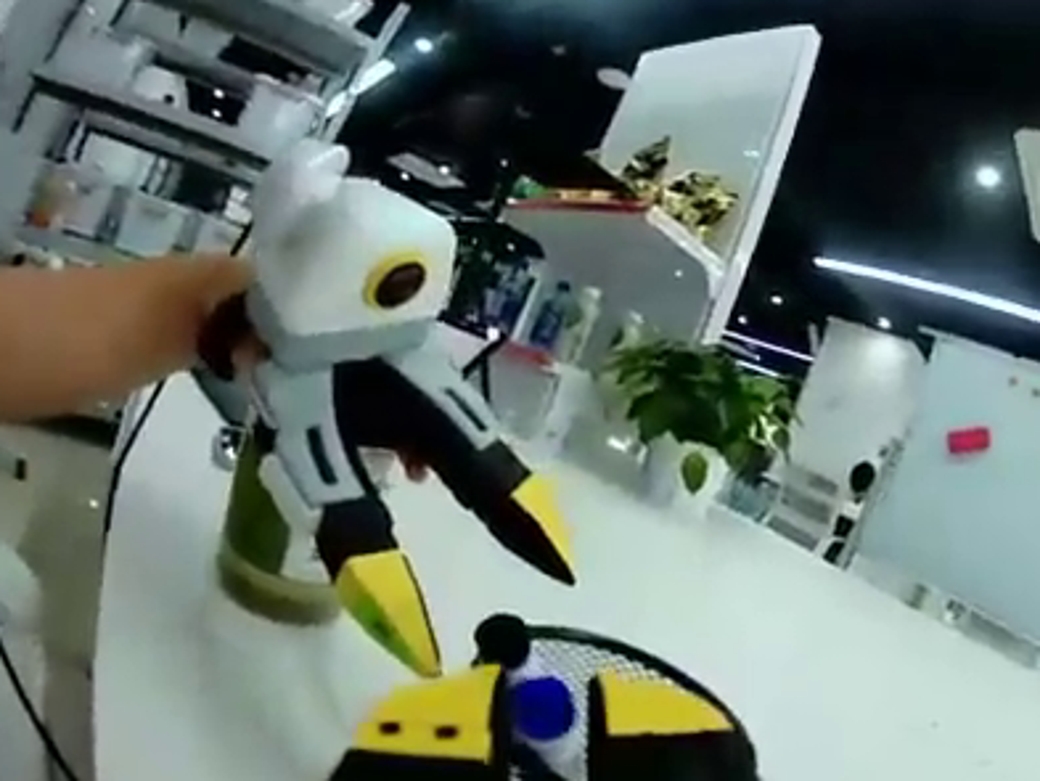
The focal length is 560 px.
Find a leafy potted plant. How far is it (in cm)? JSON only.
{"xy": [705, 416], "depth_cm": 92.4}
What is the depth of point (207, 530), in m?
0.301
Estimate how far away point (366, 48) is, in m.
1.781
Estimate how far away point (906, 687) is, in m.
0.472
